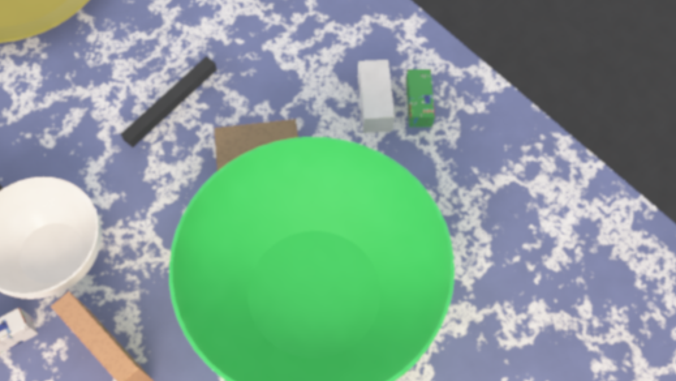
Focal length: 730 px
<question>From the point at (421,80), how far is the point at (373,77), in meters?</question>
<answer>About 0.052 m</answer>
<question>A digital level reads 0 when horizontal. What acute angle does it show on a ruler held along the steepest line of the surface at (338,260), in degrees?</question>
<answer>About 0 degrees</answer>
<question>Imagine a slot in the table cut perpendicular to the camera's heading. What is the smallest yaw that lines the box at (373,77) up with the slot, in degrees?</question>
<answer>About 86 degrees</answer>
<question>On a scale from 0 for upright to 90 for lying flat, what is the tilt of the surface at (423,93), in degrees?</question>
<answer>About 90 degrees</answer>
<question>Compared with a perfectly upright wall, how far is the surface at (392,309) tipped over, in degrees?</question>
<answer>About 55 degrees</answer>
